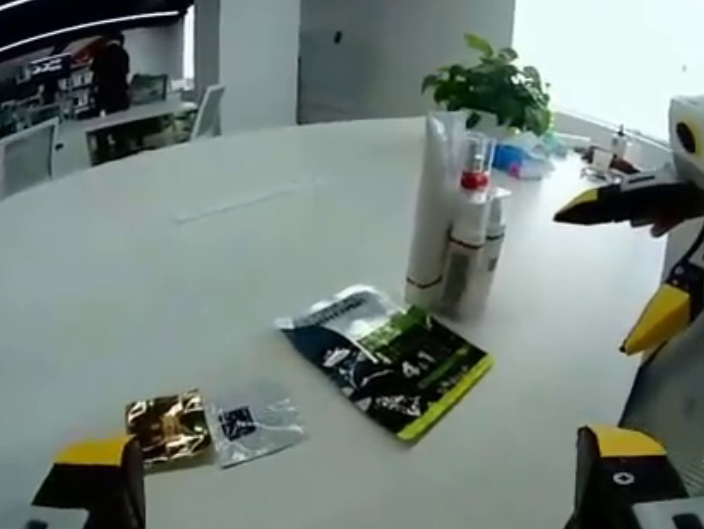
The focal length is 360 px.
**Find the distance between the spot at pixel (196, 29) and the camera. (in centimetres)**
255.1 centimetres

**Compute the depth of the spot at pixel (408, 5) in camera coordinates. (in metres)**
2.459 metres

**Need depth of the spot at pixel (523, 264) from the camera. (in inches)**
17.3 inches

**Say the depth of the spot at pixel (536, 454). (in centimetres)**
21.0 centimetres

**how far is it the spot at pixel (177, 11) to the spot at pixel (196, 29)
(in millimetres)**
2428 millimetres

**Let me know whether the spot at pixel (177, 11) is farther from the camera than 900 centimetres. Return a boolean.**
False

